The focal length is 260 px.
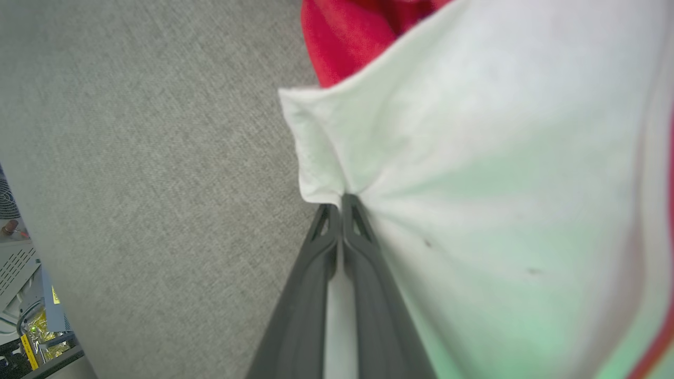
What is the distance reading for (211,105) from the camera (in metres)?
0.10

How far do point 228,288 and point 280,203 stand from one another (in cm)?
4.2

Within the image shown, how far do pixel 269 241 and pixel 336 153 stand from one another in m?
0.04

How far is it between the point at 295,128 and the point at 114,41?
10.1 cm

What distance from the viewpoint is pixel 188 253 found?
0.350 ft

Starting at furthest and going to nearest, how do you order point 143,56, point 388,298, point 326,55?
point 143,56 → point 326,55 → point 388,298

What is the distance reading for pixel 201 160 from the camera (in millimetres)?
104

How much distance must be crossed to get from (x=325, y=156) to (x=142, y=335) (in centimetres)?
12.1

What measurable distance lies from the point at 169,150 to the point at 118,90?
0.04 meters

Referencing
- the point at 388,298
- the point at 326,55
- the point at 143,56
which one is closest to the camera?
the point at 388,298

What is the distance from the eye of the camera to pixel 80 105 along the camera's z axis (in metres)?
0.12

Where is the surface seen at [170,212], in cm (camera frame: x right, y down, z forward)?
(-7.1, 1.1, 10.8)

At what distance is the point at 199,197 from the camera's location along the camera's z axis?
0.10m

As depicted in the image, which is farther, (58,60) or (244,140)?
(58,60)

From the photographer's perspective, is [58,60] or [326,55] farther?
[58,60]

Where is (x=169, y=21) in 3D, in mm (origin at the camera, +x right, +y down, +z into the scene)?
(-71, -71, 106)

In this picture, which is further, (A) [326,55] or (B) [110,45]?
(B) [110,45]

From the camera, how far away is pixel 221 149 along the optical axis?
0.10 meters

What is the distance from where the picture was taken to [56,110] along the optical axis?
125mm

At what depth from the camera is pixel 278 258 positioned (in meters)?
0.10

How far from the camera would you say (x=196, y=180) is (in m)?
0.10

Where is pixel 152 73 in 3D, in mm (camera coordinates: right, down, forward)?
(-79, -49, 108)
